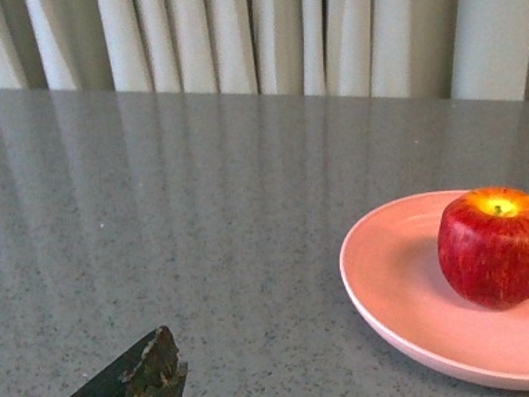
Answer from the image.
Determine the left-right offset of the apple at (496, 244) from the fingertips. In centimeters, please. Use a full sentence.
To be in line with the apple at (496, 244), the fingertips should slide 7.5 cm to the right.

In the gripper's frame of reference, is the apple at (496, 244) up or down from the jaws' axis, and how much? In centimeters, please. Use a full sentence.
The TCP, moving up or down in gripper coordinates to center on the apple at (496, 244), needs to go 9.8 cm down.

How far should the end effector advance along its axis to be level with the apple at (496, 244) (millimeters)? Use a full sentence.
To be level with the apple at (496, 244), the gripper must still advance 184 mm.

